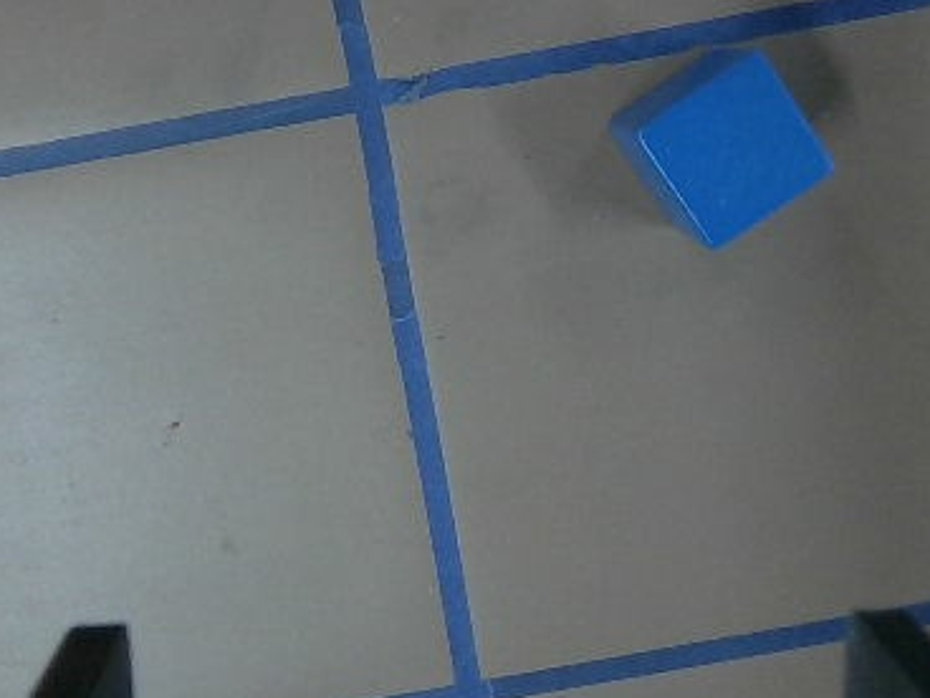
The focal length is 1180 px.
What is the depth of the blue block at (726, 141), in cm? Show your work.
Real size ≈ 5.3 cm
Edges: (653, 191), (792, 98)
Size in the image = √((792 - 653)² + (191 - 98)²) = 167 px
Depth = focal length × real size / size in the image = 1180 × 5.3 / 167 = 37.4 cm
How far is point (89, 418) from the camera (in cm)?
44.7
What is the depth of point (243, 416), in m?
0.447
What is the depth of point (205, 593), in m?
0.458
